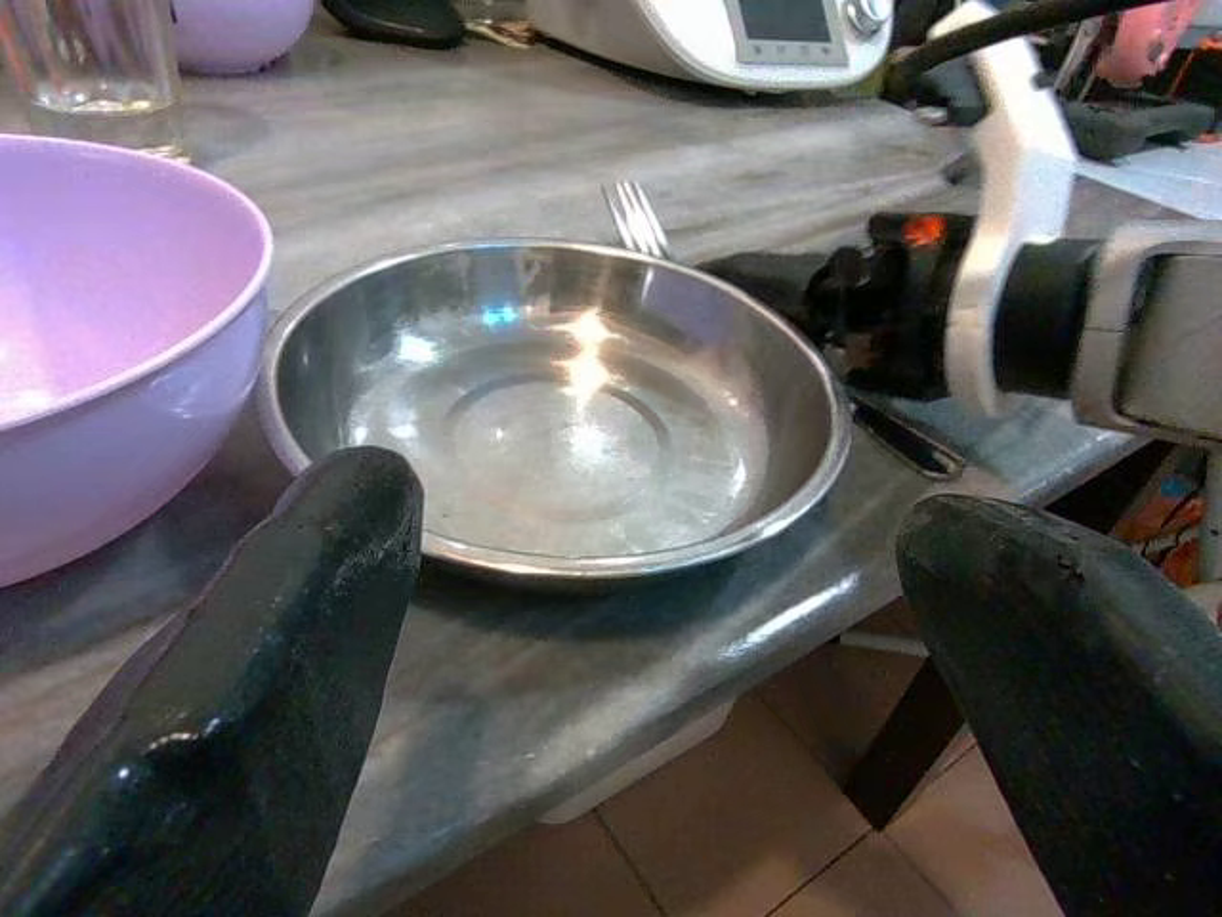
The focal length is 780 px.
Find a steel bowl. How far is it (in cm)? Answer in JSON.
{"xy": [604, 415], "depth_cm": 24.3}
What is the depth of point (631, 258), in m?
0.268
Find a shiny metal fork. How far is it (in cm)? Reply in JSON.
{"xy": [638, 228], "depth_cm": 36.5}
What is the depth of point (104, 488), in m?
0.145
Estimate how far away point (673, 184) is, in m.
0.426
